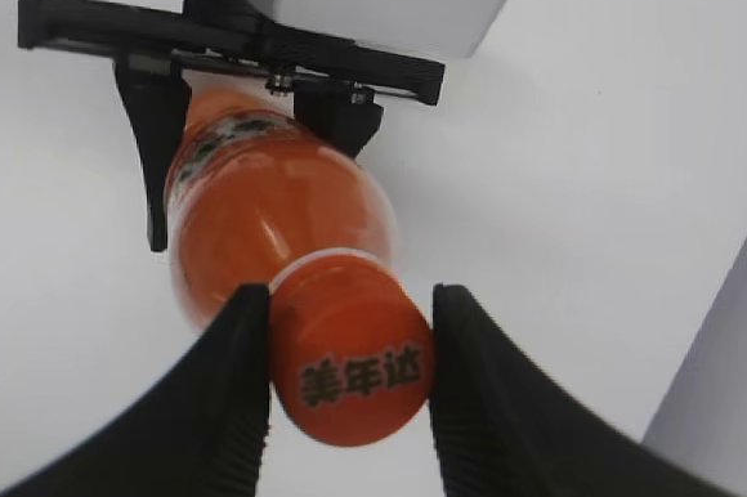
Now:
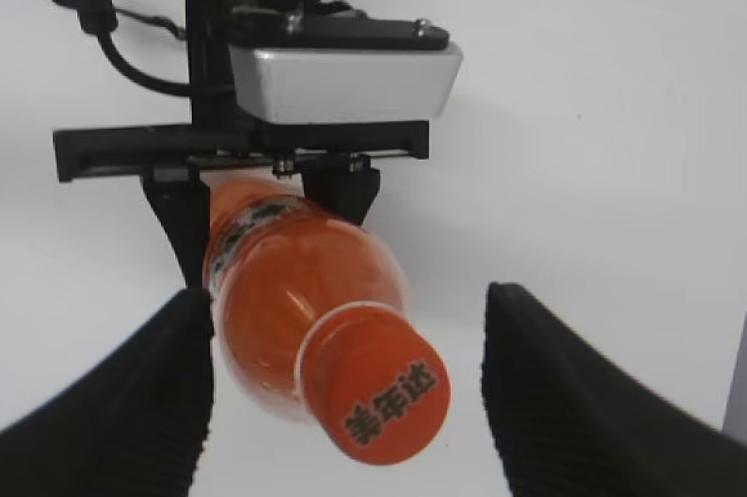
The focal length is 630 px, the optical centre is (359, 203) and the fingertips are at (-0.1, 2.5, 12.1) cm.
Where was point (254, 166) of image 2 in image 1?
[245, 75]
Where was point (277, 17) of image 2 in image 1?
out of view
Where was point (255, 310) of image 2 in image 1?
[220, 234]
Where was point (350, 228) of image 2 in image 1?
[345, 161]
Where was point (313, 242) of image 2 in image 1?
[300, 169]
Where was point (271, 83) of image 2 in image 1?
out of view
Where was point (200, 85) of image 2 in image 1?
out of view
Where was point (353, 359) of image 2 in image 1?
[327, 313]
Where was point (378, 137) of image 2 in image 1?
[388, 70]
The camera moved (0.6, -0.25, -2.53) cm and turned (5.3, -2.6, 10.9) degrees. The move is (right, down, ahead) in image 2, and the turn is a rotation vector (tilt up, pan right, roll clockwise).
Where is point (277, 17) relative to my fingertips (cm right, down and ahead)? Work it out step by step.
Match in image 1: out of view, so can't triangulate
Depth by eye ≈ 19.1 cm
Right of the camera = (x - centre x) * depth / focal length = (277 - 359) * 19.1 / 630 = -2.5 cm
Down from the camera = (y - centre y) * depth / focal length = (17 - 203) * 19.1 / 630 = -5.6 cm
From the fingertips = (right, down, depth) - fingertips = (-2.5, -5.6, 19.1) - (-0.1, 2.5, 12.1) = (-2.4, -8.1, 7.0) cm
Is that point where the fingertips would close? no
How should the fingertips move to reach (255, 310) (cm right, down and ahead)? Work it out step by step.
Match in image 1: (220, 234)
Lens distortion: small
Corrected for the turn = (220, 234) rotated by (-5.3, 2.6, -10.9) degrees = (262, 315)
Disparity in x = 262 - 255 = 7 px, too small to triangulate
Depth by eye ≈ 16.9 cm
Right of the camera = (x - centre x) * depth / focal length = (255 - 359) * 16.9 / 630 = -2.8 cm
Down from the camera = (y - centre y) * depth / focal length = (310 - 203) * 16.9 / 630 = 2.9 cm
From the fingertips = (right, down, depth) - fingertips = (-2.8, 2.9, 16.9) - (-0.1, 2.5, 12.1) = (-2.7, 0.4, 4.8) cm
Is that point where the fingertips would close? no
